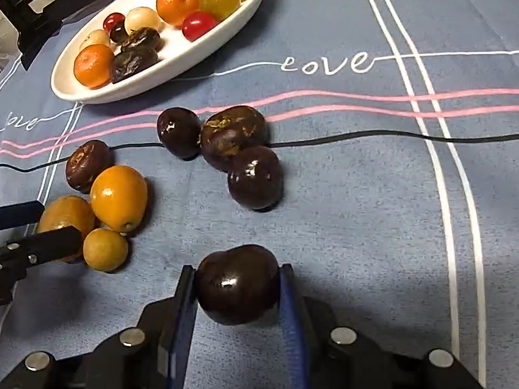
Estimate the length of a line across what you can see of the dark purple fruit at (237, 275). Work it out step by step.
Real size ≈ 2.9 cm
Opposite edges: (237, 246), (237, 324)
Apparent size = 324 − 246 = 78 px
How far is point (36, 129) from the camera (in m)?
0.324
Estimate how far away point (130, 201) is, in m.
0.184
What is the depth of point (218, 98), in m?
0.233
